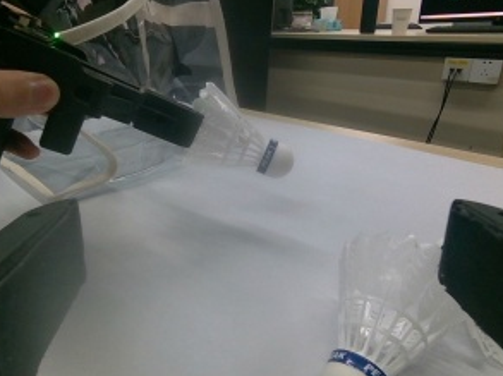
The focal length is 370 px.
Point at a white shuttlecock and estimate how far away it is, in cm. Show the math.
Position in the image: (399, 309)
Edges: (340, 310), (447, 329)
Apparent size = √((447 - 340)² + (329 - 310)²) = 109 px
Physical size ≈ 4.7 cm
Distance from the camera = focal length × physical size / apparent size = 370 × 4.7 / 109 = 16.0 cm
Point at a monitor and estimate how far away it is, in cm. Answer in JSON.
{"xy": [500, 2], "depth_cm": 136.1}
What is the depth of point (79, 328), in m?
0.205
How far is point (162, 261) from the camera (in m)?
0.260
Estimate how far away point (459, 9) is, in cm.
144.2
